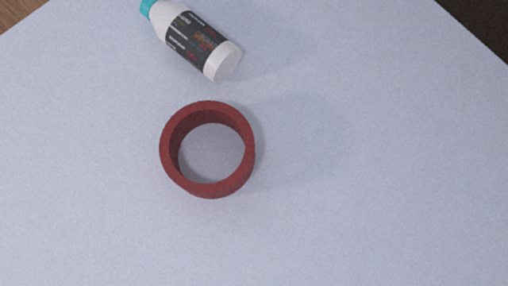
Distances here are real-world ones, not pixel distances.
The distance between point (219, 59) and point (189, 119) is 7.0cm.
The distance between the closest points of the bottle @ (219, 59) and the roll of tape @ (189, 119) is 3.0cm.
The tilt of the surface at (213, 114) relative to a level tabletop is 90 degrees.
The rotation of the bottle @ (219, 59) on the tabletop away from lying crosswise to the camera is 41 degrees.
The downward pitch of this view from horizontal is 76 degrees.
